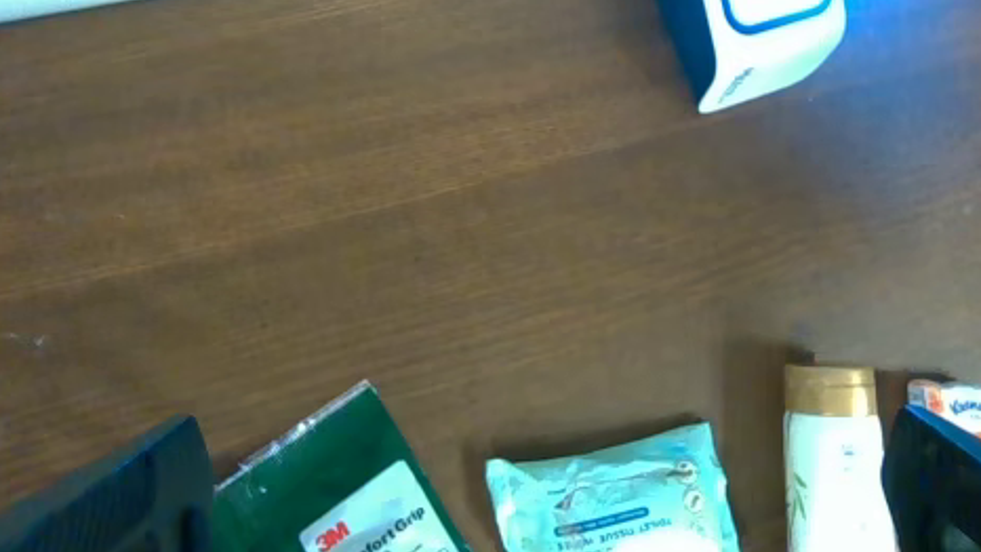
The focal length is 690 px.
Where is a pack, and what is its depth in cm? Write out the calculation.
Location: (613, 515)
Endpoints: (504, 542), (726, 503)
Apparent size = sqrt((726 - 504)^2 + (542 - 503)^2) = 225 px
Actual size ≈ 12.0 cm
Distance = focal length * actual size / apparent size = 690 * 12.0 / 225 = 36.8 cm
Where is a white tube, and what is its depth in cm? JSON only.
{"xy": [841, 534], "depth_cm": 35.5}
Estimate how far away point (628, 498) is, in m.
0.346
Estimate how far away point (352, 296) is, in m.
0.368
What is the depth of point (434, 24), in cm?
40.8
